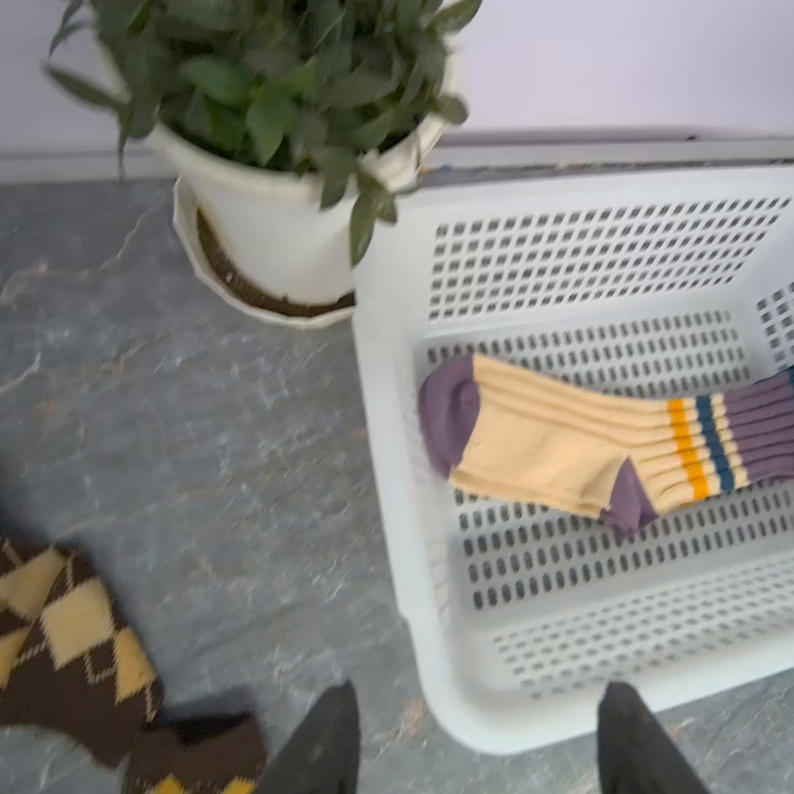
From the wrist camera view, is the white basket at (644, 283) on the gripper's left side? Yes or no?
no
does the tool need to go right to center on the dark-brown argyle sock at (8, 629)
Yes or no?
no
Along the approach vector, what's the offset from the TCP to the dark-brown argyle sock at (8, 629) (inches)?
around 5.6 in
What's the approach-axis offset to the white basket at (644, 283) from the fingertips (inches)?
around 13.3 in
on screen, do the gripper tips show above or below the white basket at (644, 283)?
below
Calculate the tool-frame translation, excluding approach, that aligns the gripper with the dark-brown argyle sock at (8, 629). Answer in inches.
left 9.8 in; down 5.3 in
